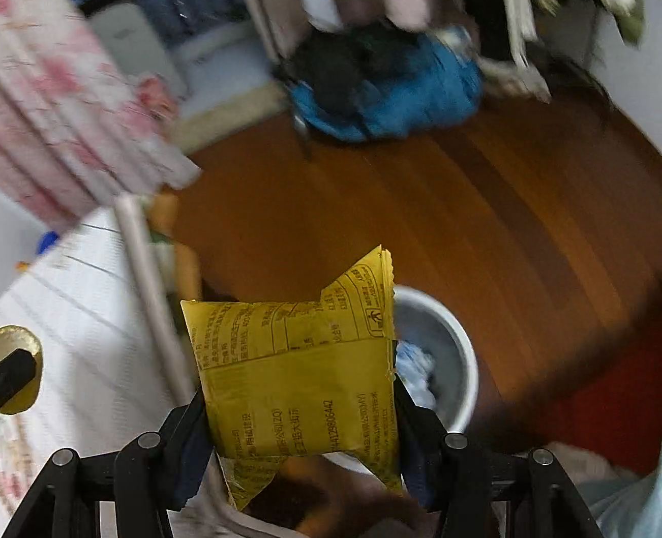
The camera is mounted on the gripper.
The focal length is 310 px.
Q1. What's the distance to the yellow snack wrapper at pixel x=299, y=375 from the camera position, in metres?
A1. The distance from the camera to the yellow snack wrapper at pixel x=299, y=375 is 0.083 metres.

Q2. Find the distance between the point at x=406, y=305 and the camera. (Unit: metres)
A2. The camera is separated from the point at x=406, y=305 by 0.428 metres.

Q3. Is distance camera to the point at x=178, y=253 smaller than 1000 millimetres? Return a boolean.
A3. true

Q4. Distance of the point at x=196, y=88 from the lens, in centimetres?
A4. The z-distance from the camera to the point at x=196, y=88 is 141.8 centimetres.

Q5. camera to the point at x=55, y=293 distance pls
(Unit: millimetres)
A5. The z-distance from the camera to the point at x=55, y=293 is 329 millimetres.

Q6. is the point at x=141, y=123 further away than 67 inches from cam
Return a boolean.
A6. false

